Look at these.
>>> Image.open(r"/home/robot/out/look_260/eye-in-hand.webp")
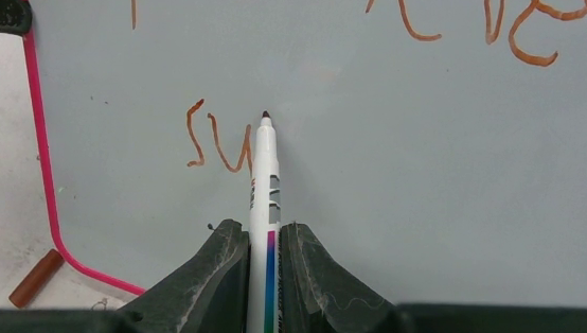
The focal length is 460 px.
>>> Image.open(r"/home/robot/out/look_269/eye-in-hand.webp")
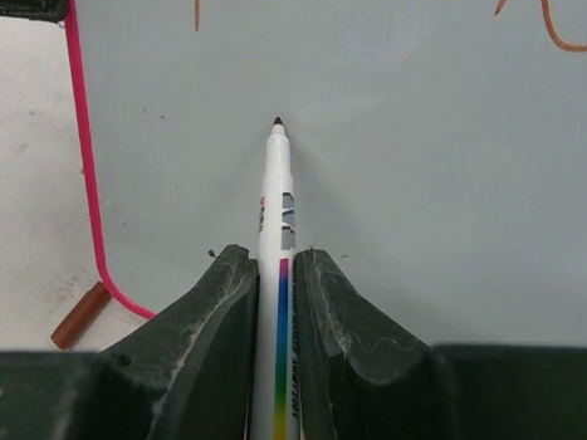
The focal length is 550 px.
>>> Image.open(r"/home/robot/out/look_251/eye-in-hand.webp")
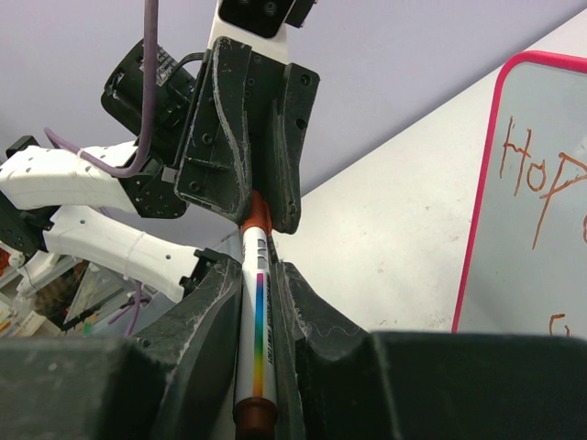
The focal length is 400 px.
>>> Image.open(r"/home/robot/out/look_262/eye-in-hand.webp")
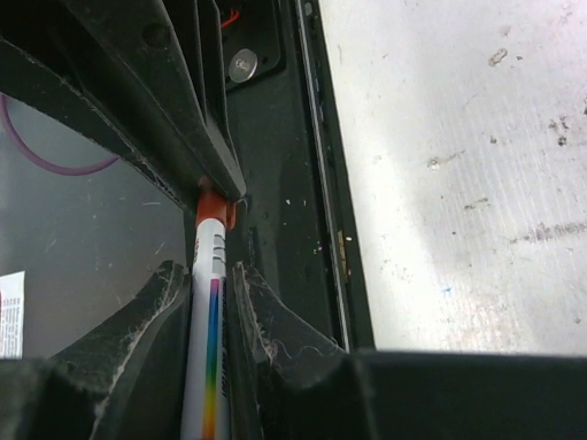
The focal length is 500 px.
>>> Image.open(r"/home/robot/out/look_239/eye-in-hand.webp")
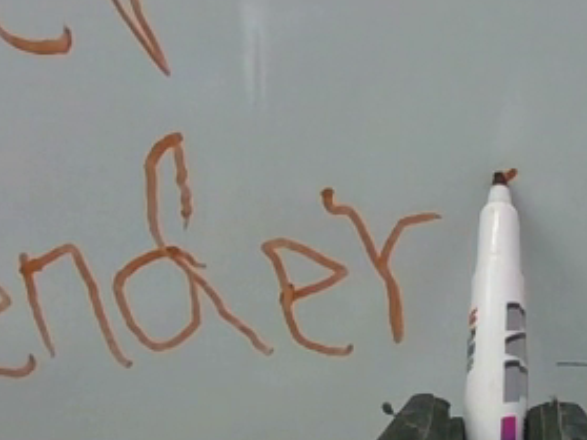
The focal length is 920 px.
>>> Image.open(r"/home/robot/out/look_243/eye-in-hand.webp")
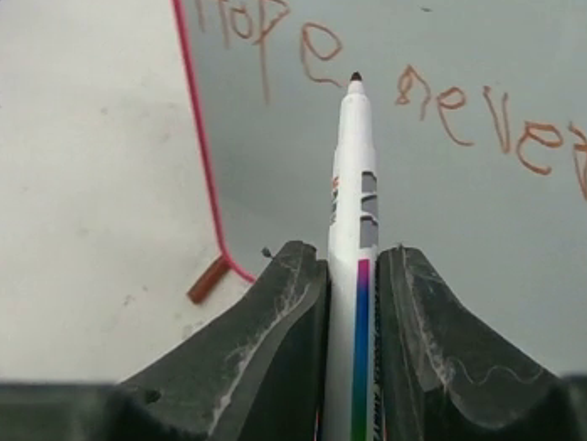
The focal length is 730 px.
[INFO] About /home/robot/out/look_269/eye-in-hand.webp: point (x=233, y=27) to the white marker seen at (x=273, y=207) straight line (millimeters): 72
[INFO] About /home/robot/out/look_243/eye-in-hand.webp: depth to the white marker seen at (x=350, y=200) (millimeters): 152
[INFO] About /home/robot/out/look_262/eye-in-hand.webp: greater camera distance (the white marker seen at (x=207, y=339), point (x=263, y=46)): point (x=263, y=46)
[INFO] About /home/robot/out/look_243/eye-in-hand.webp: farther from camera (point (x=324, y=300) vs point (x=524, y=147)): point (x=524, y=147)
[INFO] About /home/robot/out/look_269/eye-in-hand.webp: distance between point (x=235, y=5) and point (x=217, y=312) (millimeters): 126
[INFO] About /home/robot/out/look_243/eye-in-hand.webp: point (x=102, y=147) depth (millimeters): 665
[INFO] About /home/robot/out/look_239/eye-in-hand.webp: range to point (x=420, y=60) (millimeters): 187
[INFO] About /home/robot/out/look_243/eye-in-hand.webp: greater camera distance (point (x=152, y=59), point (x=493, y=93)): point (x=152, y=59)
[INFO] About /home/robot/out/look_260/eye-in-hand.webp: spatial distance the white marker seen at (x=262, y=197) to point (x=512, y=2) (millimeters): 105
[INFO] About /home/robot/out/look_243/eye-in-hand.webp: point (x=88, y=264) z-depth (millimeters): 617
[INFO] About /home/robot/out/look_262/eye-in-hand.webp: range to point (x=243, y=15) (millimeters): 430
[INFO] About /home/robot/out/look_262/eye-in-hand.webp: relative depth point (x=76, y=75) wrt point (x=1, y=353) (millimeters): -449
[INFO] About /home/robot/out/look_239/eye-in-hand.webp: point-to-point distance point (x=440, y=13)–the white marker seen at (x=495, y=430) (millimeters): 91
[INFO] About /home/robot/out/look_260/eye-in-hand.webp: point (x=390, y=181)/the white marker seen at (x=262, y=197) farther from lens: point (x=390, y=181)
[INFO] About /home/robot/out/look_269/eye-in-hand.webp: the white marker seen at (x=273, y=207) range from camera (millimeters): 157
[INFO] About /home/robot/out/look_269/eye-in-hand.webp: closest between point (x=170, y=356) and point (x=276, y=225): point (x=170, y=356)
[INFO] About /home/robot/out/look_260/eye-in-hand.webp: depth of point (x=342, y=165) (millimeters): 199
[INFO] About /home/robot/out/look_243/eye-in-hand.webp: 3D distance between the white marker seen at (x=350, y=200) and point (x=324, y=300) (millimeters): 35
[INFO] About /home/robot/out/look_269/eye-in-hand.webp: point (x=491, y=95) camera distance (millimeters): 162
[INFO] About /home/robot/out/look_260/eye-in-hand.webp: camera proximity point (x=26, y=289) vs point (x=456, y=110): point (x=456, y=110)
